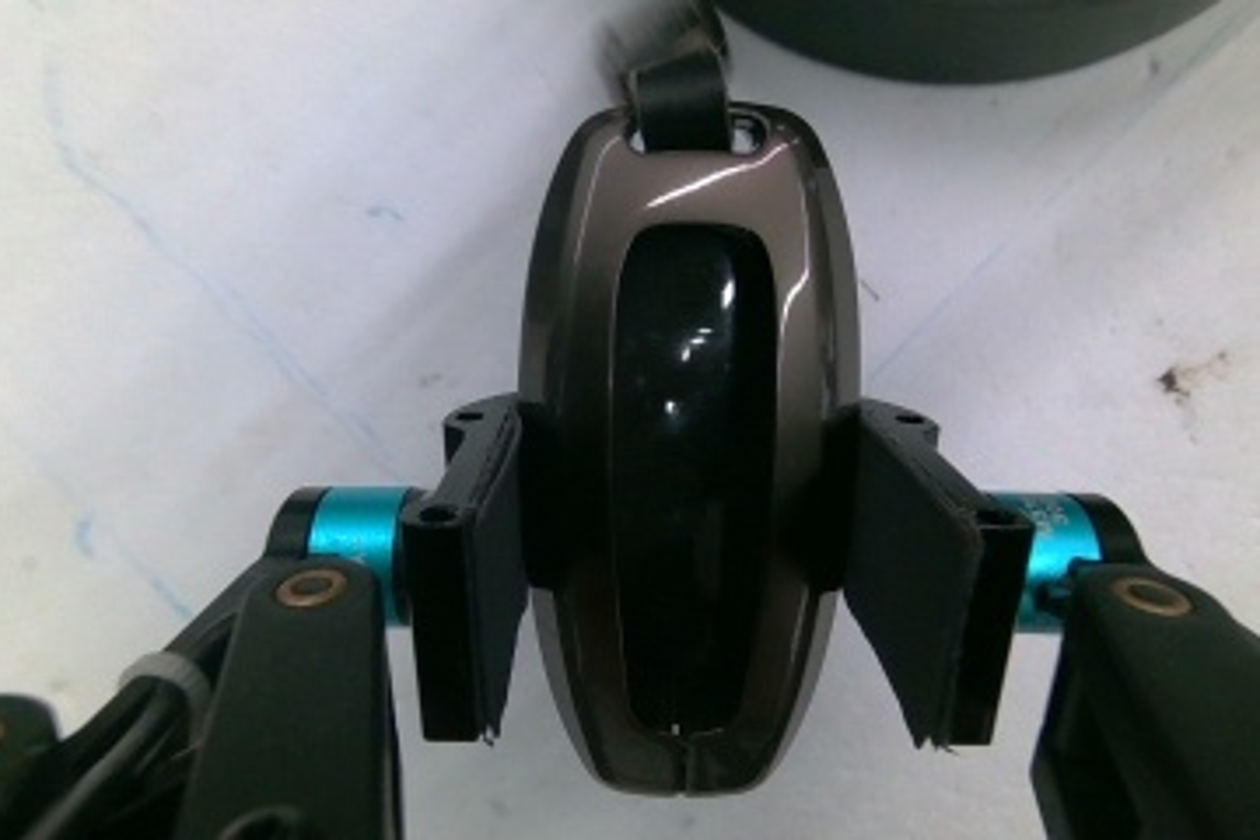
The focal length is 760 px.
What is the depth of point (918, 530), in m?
0.073
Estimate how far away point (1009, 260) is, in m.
0.140
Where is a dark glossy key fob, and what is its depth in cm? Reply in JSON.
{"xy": [687, 334], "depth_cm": 7.5}
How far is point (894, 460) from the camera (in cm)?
7.8
